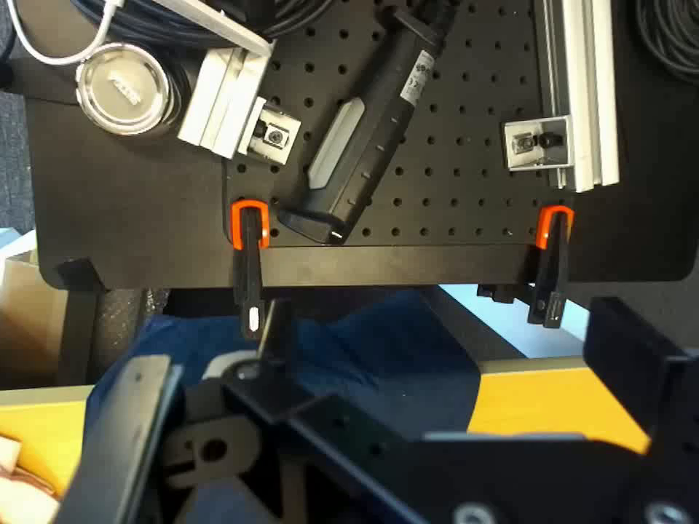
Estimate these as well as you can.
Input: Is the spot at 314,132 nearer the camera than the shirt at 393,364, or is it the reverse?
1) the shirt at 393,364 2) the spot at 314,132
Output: 2
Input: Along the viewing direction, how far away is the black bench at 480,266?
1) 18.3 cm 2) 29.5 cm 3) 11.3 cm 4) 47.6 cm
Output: 4
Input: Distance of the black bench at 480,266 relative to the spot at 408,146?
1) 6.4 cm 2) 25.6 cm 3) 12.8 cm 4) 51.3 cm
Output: 3
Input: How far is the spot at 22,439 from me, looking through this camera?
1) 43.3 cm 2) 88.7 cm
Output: 1
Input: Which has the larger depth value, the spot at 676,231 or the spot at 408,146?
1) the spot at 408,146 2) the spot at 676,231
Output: 2
